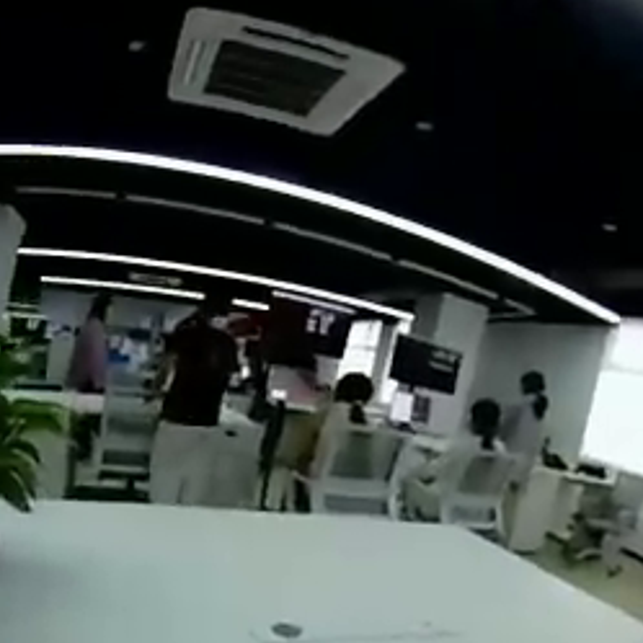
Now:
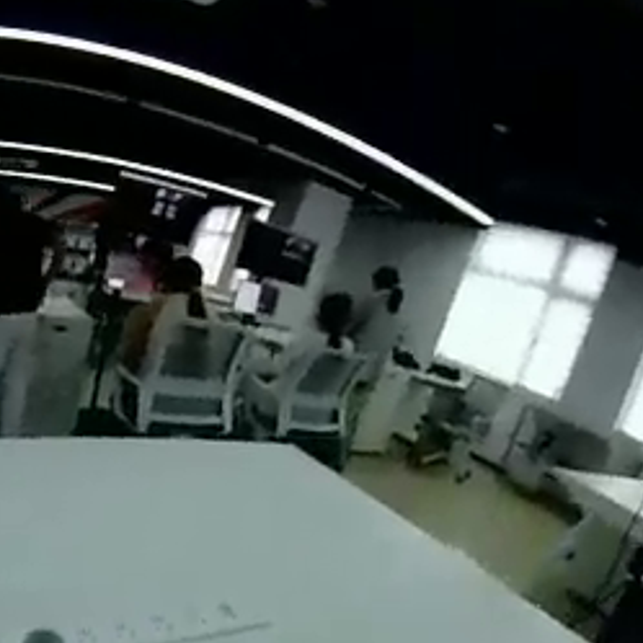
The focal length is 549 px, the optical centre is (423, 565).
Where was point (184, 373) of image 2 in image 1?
[351, 474]
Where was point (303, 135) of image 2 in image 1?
[430, 249]
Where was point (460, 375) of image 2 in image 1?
[606, 473]
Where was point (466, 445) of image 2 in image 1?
[616, 539]
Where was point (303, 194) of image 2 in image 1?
[440, 307]
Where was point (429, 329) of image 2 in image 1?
[574, 429]
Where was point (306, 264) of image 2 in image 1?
[453, 373]
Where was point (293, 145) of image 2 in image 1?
[422, 259]
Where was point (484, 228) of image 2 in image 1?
[613, 326]
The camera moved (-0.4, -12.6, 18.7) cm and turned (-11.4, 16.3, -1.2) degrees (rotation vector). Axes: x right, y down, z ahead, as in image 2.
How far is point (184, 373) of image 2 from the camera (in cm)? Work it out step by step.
In image 1: (351, 474)
Lens distortion: too large to triangulate
Depth by eye ≈ 230.6 cm
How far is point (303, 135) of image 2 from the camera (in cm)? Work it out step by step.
In image 1: (430, 249)
Lens distortion: too large to triangulate
Depth by eye ≈ 403.4 cm
